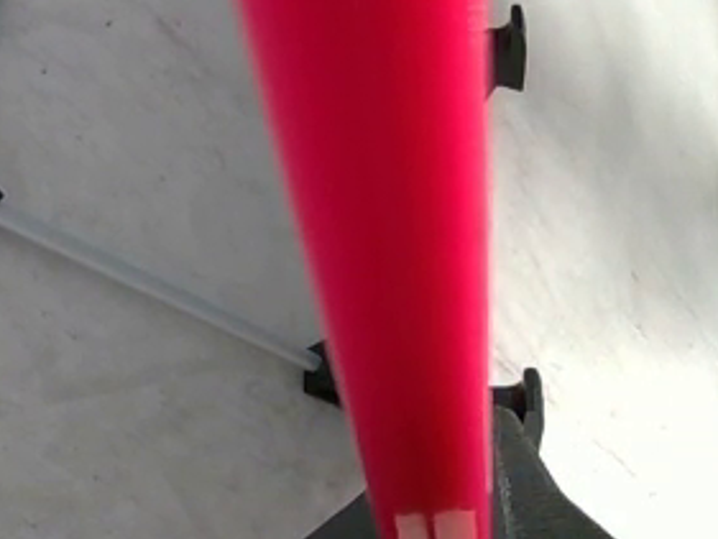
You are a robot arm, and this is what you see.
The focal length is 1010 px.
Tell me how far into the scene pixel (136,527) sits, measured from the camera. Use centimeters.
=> 20.3 cm
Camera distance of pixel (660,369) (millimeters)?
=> 408 mm
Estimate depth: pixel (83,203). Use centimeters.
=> 22.0 cm
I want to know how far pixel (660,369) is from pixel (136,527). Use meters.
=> 0.266 m
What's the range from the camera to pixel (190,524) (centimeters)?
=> 21.1 cm
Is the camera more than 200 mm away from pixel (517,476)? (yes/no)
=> no
